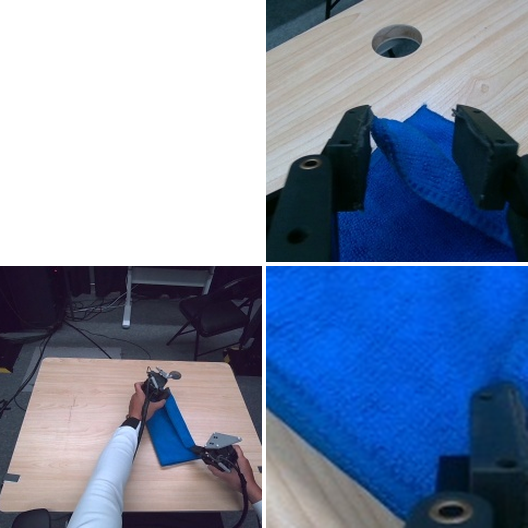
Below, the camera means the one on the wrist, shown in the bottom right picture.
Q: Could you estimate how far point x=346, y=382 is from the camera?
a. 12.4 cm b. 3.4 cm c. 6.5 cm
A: a
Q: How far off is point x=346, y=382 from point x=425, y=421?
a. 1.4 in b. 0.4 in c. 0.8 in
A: c
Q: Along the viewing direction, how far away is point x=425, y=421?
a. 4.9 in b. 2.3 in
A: a
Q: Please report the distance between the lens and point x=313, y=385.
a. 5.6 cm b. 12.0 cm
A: b
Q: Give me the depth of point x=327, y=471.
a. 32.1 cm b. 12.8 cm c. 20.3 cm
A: b
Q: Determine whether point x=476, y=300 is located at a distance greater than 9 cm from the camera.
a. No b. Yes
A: b
